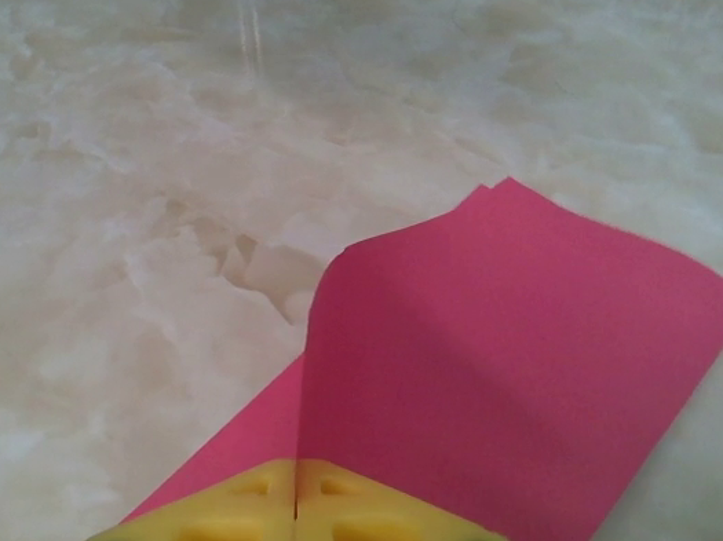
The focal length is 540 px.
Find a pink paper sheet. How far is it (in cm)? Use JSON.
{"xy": [506, 348], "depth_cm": 16.6}
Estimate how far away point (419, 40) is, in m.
0.283
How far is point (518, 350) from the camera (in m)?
0.165
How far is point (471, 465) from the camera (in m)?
0.146
